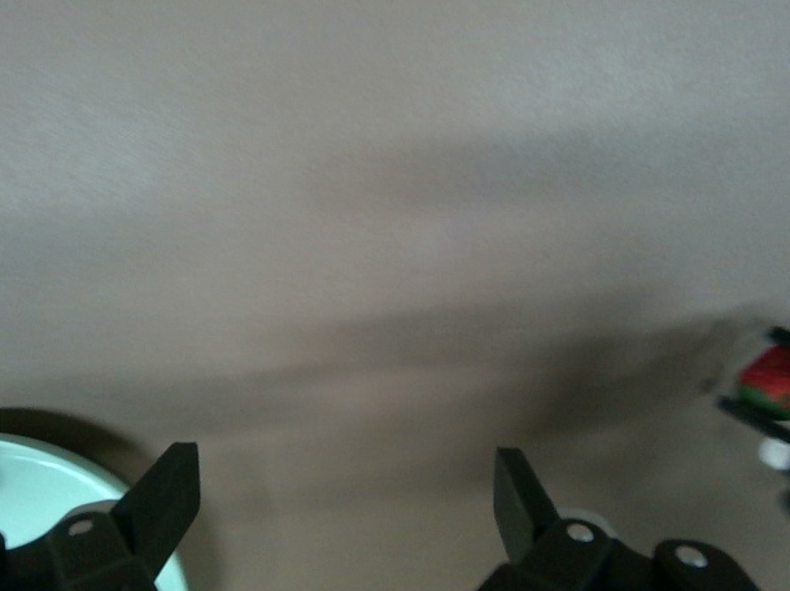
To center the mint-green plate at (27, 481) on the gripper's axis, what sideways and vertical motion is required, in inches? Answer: You'd move 6.6 inches left and 1.7 inches down.
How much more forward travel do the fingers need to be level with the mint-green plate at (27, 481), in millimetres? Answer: Looks like 83 millimetres.
